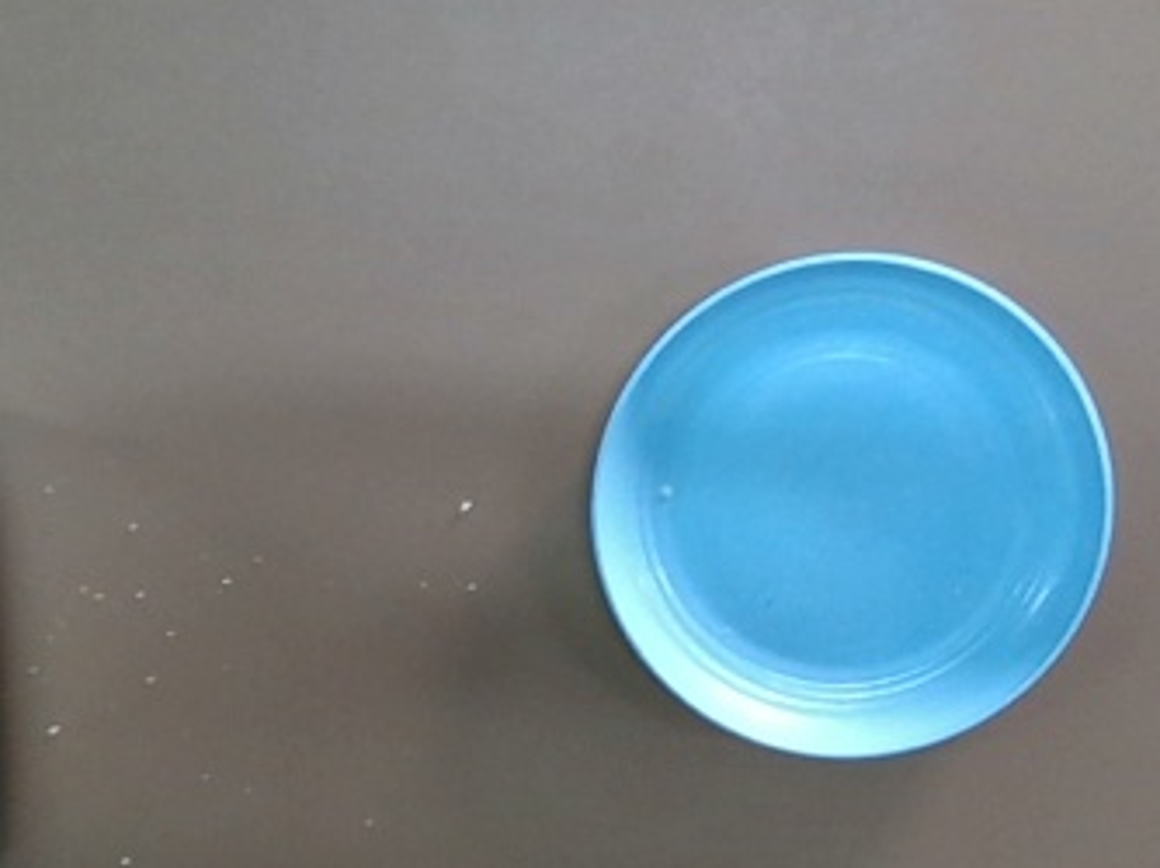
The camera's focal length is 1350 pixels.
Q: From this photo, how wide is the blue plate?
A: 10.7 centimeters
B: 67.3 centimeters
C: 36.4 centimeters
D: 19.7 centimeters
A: D: 19.7 centimeters
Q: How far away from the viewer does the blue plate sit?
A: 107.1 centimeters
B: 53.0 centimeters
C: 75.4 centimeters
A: B: 53.0 centimeters
